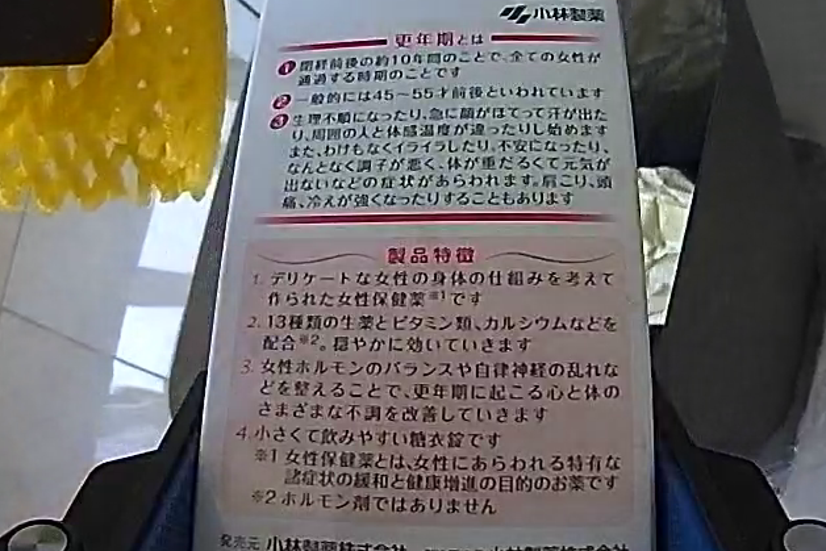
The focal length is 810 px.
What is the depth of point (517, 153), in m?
0.108
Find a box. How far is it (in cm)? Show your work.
Location: (433, 247)
Edges: (221, 243), (639, 243)
Span in pixels = 639 − 221 = 418 px
Real span ≈ 5.5 cm
Distance = focal length × real span / span in pixels = 810 × 5.5 / 418 = 10.7 cm
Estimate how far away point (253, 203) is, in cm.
11.0
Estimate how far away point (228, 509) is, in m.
0.093
